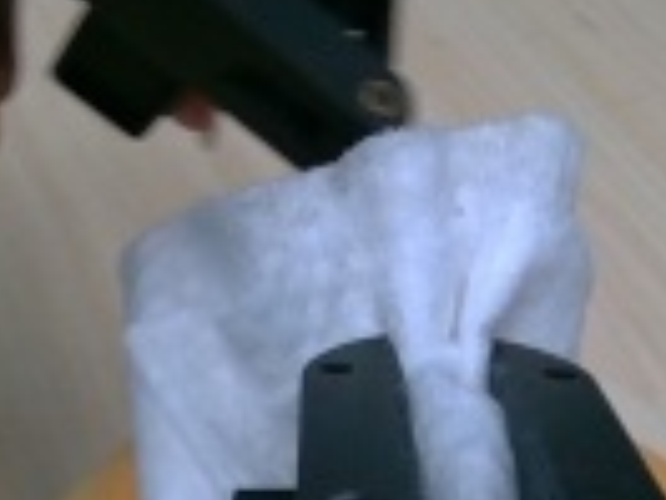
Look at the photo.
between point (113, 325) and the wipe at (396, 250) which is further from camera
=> point (113, 325)
